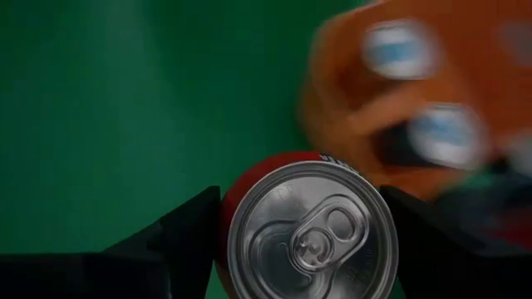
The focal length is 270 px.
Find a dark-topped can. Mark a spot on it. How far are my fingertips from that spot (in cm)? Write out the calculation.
Where the fingertips would meet: pixel (295, 196), depth ≈ 10.9 cm
Dark-topped can: pixel (309, 236), depth ≈ 8.4 cm
Forward = object depth - fingertip depth = 8.4 - 10.9 = -2.5 cm
Right of the fingertips ≈ 0.2 cm
Down from the fingertips ≈ 0.8 cm
Total distance = √(forward² + right² + down²) = √((-2.5)² + 0.2² + 0.8²) = 2.6 cm
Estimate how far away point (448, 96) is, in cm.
38.0
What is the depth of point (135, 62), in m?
0.308
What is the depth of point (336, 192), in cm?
8.9
